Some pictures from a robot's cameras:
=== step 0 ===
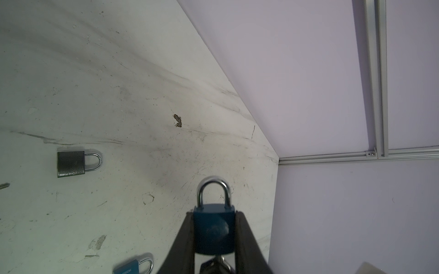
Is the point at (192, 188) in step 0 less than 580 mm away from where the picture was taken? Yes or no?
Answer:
yes
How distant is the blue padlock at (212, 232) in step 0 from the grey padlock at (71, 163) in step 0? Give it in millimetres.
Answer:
241 mm
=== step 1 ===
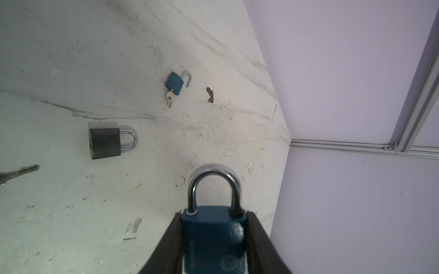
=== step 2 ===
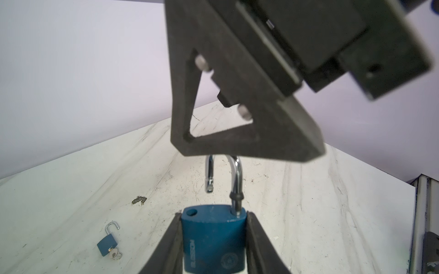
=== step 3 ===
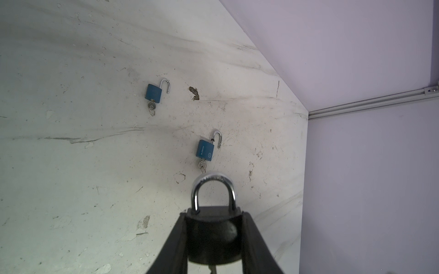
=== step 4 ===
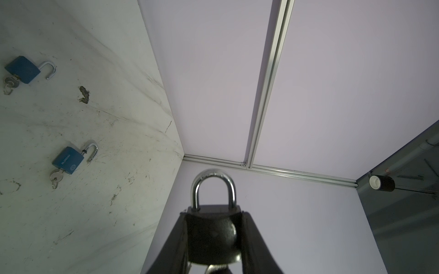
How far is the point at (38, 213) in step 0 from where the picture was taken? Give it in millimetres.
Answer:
193 mm
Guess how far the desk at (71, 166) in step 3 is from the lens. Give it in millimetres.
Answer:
205 mm
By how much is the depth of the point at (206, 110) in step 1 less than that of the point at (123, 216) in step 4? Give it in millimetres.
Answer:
142 mm
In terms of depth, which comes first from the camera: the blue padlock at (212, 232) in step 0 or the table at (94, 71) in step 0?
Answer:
the blue padlock
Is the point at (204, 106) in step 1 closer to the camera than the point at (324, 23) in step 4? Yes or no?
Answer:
yes
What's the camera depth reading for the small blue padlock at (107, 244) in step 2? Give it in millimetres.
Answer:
283 mm
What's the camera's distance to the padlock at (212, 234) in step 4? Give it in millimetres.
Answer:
86 mm
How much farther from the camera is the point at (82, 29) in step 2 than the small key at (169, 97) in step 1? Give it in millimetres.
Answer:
139 mm
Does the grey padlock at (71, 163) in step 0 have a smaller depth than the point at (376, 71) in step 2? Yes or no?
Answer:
no
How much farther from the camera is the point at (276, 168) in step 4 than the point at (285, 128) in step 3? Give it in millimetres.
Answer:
278 mm
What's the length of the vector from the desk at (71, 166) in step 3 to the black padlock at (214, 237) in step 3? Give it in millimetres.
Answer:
228 mm
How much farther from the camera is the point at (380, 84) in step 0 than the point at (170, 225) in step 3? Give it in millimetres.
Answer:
144 mm
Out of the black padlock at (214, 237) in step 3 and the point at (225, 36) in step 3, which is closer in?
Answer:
the black padlock at (214, 237) in step 3
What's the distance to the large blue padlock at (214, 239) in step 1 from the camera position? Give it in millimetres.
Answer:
80 mm
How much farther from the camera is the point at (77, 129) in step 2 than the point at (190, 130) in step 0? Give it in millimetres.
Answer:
76 mm
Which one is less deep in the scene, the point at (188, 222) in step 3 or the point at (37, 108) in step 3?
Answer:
the point at (188, 222) in step 3
